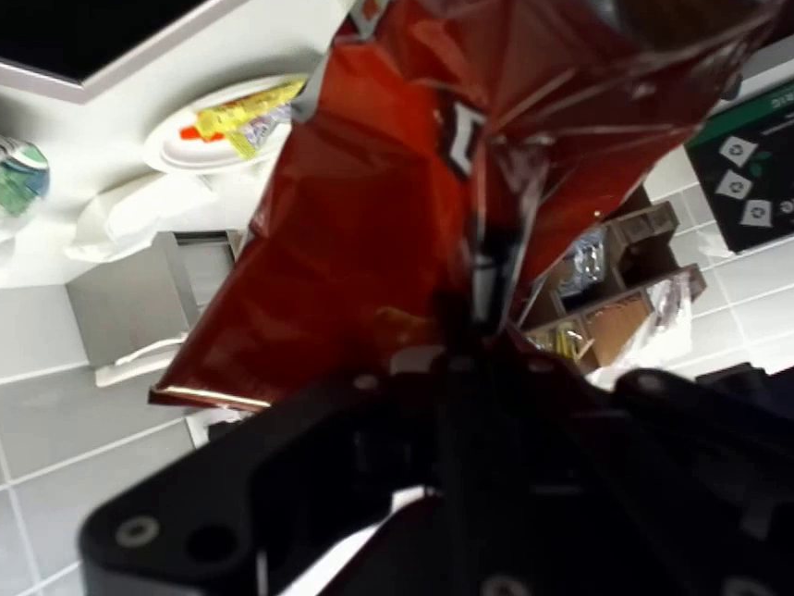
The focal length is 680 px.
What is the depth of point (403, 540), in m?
0.087
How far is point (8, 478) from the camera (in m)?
0.693
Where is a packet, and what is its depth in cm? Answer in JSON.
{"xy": [540, 51], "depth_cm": 11.8}
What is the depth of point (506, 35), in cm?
12.0
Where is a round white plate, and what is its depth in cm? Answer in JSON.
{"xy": [175, 155], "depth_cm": 50.5}
